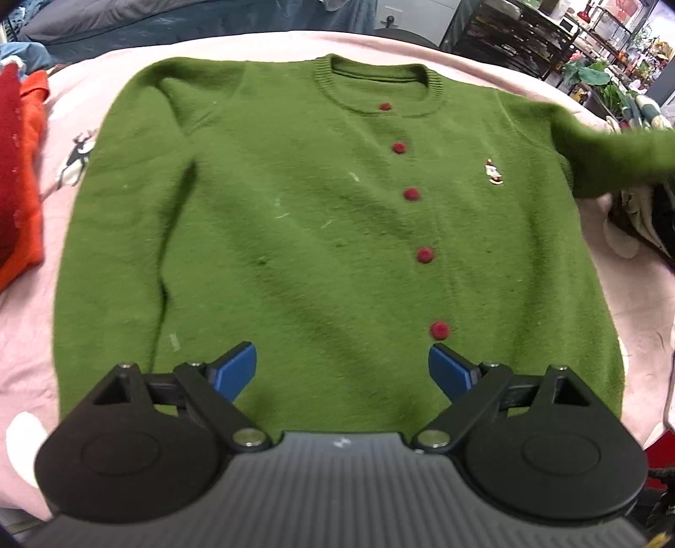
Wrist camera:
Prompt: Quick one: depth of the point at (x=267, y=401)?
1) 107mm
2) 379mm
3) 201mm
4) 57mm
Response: 3

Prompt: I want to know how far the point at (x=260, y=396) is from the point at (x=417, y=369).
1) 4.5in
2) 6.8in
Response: 1

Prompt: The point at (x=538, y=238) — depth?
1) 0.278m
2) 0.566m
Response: 1

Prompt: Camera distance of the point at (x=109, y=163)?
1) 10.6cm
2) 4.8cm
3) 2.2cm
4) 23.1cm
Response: 4

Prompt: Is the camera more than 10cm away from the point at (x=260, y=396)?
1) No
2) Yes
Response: 2

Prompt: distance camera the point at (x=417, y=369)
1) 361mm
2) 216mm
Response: 2

